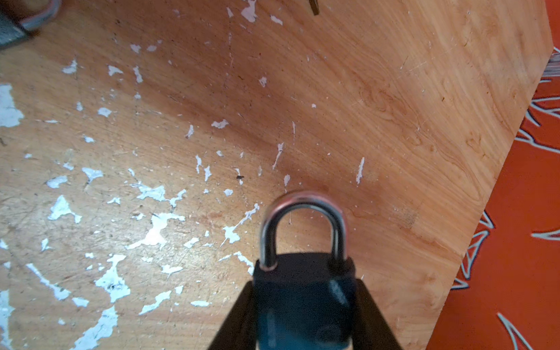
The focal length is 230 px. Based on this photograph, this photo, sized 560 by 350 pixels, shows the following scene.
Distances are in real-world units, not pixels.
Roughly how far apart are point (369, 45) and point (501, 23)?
281 mm

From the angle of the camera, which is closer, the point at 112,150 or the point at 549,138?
the point at 112,150

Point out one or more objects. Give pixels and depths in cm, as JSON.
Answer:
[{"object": "desk", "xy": [411, 89], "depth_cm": 25.0}]

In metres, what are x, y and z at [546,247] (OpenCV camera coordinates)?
(0.516, 0.132, 0.399)

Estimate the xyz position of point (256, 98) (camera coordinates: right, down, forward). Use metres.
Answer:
(-0.017, -0.056, 0.177)

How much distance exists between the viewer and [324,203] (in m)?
0.077

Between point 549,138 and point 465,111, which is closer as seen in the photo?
point 465,111

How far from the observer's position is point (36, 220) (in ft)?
0.471

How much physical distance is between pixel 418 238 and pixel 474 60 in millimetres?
256

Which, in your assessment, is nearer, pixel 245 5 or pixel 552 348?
pixel 245 5

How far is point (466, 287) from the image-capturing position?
482mm

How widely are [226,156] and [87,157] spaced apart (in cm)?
7.9

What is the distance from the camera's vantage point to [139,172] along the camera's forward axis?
158mm

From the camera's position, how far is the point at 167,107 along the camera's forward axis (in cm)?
15.4

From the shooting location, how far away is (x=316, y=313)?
3.22 inches

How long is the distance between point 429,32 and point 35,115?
342mm

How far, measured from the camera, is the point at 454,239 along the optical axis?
39.5 cm

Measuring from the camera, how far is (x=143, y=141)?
154 millimetres
